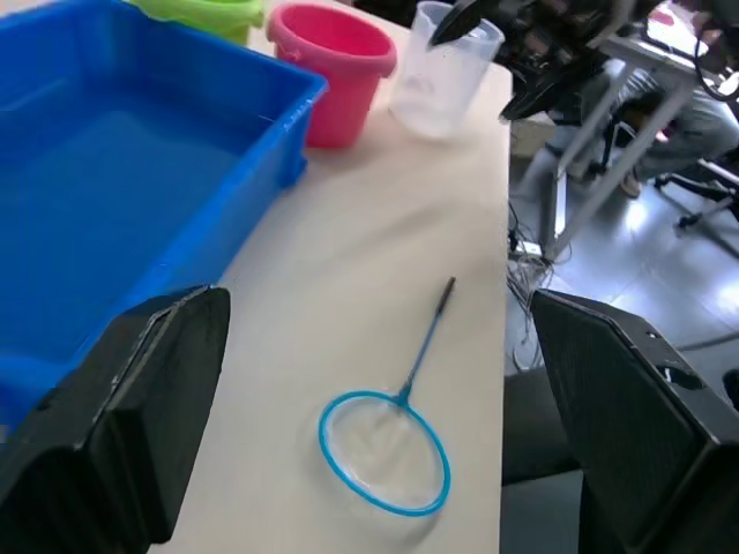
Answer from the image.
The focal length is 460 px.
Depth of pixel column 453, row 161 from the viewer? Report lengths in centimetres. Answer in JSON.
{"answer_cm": 46.3}
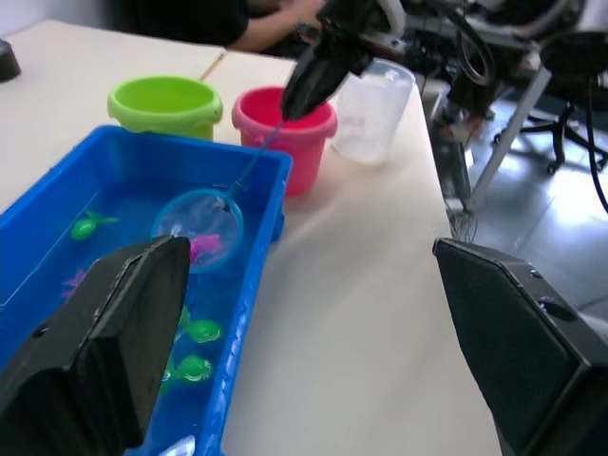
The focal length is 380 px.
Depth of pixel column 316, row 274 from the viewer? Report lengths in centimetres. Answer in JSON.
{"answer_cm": 33.4}
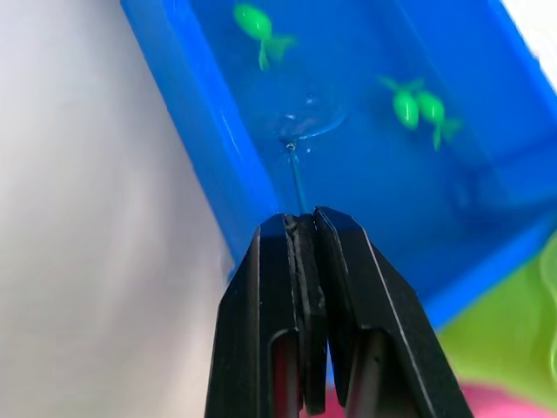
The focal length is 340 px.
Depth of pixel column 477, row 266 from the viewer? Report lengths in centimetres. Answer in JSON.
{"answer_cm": 13.3}
